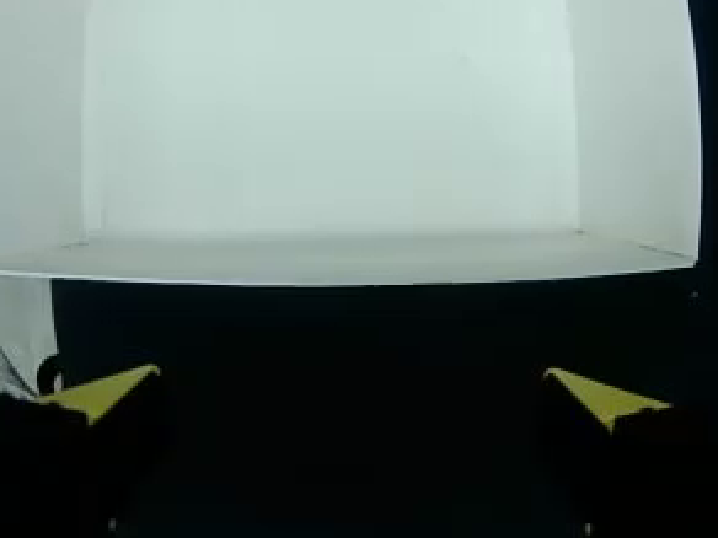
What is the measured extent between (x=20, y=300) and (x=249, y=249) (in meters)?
1.175

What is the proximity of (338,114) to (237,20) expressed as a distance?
0.324 ft

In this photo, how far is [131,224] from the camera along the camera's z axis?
0.345m

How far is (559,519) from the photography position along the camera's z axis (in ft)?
1.294

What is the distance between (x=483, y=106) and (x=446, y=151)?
41 mm

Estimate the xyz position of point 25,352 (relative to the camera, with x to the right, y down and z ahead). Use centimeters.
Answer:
(-88.3, 25.7, 117.1)

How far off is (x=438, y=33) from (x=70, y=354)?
1.223 feet

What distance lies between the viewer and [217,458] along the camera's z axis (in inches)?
14.93

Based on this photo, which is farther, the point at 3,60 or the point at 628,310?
the point at 628,310

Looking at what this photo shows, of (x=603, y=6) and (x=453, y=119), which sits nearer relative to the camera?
(x=603, y=6)

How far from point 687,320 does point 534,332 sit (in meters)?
0.142

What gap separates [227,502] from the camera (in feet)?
1.268

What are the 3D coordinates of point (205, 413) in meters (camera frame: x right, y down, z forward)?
(-0.115, 0.113, 0.373)

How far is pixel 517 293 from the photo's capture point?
359 millimetres

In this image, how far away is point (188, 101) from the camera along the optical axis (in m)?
0.331

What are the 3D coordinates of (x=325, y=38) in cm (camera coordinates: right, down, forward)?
(-2.2, -15.6, 32.6)

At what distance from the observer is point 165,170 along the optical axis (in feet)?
1.113

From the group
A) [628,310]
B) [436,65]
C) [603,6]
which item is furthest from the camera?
[628,310]

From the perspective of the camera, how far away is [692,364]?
1.226ft

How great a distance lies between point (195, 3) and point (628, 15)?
289 millimetres

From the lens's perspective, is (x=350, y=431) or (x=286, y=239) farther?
(x=350, y=431)

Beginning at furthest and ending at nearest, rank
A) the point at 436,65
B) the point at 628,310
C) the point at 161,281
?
the point at 628,310
the point at 436,65
the point at 161,281

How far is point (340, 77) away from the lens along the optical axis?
1.084 ft
